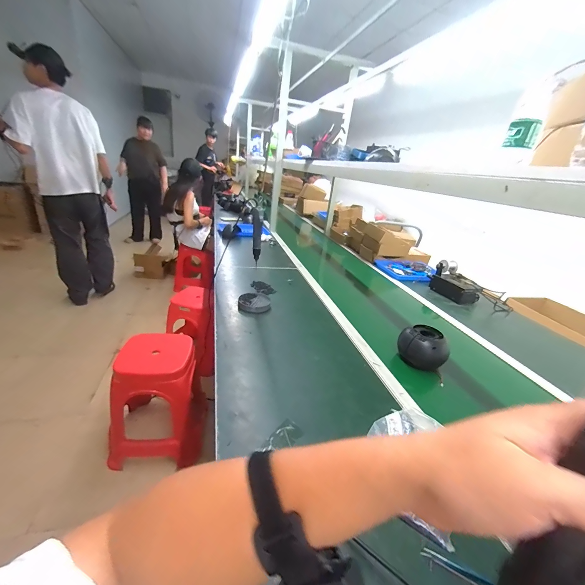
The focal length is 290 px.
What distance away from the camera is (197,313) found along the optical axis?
1.708 meters

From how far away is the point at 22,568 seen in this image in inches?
7.63

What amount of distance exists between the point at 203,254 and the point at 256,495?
8.663ft

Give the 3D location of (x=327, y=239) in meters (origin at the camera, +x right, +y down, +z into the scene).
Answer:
(0.276, -0.418, 2.267)

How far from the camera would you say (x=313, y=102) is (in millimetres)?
2010

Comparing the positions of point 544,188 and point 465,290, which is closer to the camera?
point 544,188

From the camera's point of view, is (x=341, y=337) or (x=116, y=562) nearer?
(x=116, y=562)

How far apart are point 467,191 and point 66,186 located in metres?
2.769

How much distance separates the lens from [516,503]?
0.455 ft

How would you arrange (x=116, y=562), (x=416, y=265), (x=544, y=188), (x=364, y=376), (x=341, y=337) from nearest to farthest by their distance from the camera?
(x=116, y=562)
(x=544, y=188)
(x=364, y=376)
(x=341, y=337)
(x=416, y=265)

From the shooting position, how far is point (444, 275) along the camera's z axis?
4.460 feet

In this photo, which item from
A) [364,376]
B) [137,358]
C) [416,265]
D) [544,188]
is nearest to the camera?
[544,188]

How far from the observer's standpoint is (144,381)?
108.3 centimetres

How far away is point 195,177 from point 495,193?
252.6 cm

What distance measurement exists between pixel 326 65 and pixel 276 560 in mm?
2288

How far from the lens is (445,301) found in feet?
4.143

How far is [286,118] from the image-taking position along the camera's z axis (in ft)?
6.540

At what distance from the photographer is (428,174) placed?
24.13 inches

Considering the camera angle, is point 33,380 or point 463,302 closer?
point 463,302

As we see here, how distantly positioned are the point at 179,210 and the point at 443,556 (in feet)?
8.581

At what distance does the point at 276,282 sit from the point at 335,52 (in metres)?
1.508

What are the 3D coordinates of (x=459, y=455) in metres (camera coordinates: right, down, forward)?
(0.094, 0.092, 0.162)

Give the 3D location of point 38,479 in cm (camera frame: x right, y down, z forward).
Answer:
(-106.8, 78.7, 120.5)
